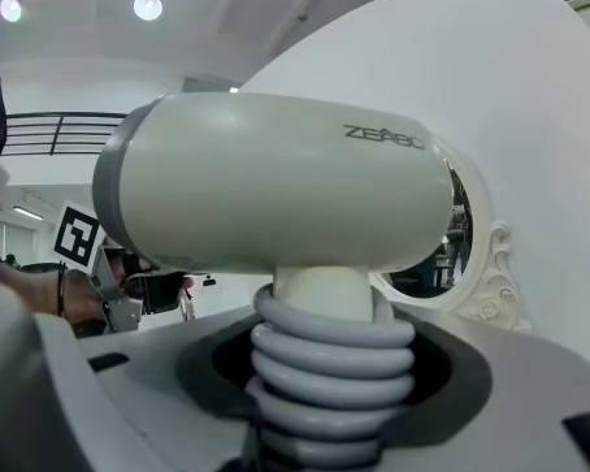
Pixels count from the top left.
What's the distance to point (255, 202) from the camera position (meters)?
~0.067 meters
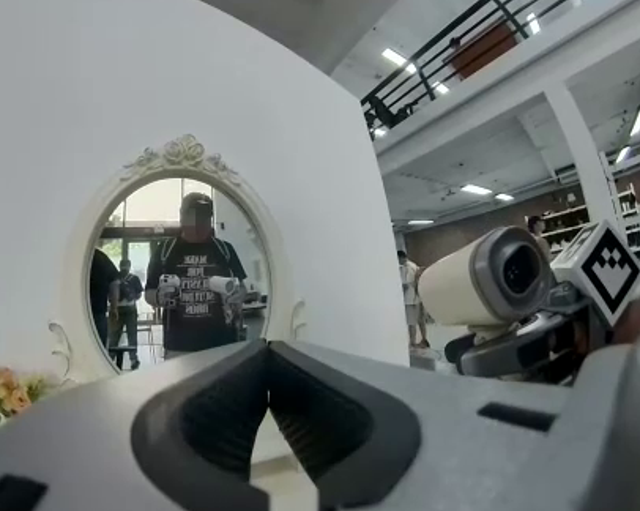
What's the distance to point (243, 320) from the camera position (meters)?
~0.603 meters
